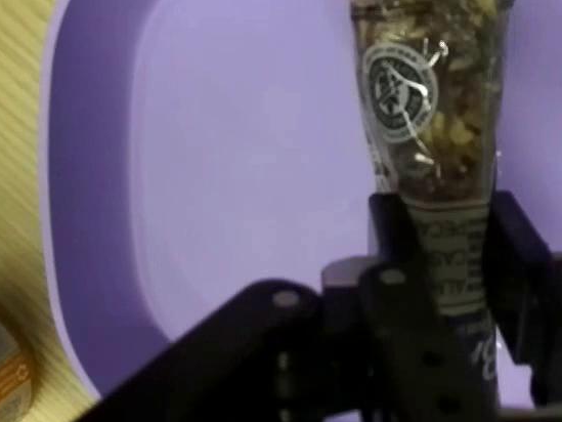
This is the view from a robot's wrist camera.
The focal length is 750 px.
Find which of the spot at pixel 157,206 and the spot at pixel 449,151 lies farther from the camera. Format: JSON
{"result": "spot at pixel 157,206"}

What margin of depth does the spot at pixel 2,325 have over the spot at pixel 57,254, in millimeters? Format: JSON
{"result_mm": 43}

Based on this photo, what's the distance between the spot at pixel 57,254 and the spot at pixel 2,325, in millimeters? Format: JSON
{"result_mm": 61}

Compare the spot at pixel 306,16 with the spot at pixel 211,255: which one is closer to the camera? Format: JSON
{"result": "spot at pixel 306,16"}

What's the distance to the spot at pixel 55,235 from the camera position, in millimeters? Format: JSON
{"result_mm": 236}

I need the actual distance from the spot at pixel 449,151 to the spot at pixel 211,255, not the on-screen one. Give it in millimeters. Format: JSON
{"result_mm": 118}

